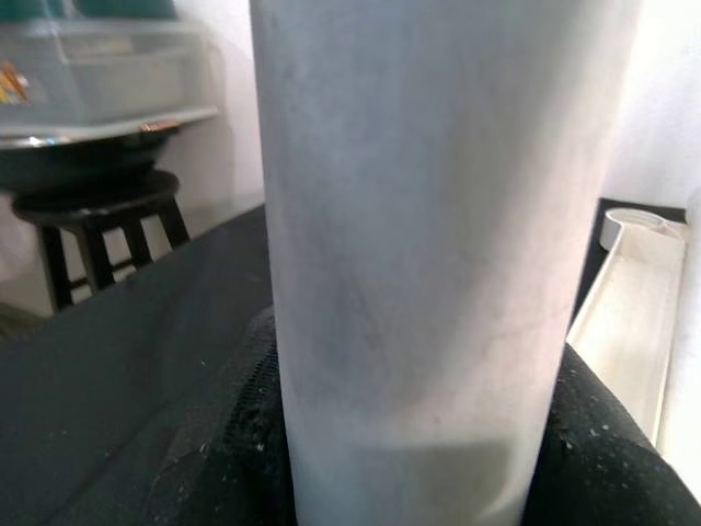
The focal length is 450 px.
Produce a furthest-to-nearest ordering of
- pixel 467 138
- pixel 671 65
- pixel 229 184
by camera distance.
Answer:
pixel 229 184, pixel 671 65, pixel 467 138

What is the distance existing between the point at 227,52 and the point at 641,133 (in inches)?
26.77

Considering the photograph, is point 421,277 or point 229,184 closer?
point 421,277

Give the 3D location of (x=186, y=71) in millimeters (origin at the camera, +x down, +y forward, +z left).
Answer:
(-339, 811, 301)

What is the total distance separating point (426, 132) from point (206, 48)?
0.890 m

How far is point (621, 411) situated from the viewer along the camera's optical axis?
0.062 metres

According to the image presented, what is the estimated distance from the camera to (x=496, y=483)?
58mm

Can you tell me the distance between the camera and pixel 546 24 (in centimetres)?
4.8

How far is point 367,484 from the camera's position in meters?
0.057

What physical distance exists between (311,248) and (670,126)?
2.277ft

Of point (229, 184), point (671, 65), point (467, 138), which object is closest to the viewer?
point (467, 138)

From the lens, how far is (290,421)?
0.063 meters

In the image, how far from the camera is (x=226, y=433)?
6.1cm

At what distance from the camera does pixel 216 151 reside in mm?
888

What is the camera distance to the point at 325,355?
0.055 metres

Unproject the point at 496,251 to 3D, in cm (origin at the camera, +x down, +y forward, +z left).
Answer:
(-0.1, 5.5, -1.8)

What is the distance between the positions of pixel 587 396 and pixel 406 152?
43 mm

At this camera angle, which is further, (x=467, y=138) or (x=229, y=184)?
(x=229, y=184)

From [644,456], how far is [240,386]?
5.6 cm

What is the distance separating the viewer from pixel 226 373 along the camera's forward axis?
69mm

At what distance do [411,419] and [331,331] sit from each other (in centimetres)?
1.5

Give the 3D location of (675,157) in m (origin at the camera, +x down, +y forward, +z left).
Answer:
(-0.133, 0.590, -0.433)

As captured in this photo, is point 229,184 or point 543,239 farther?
point 229,184
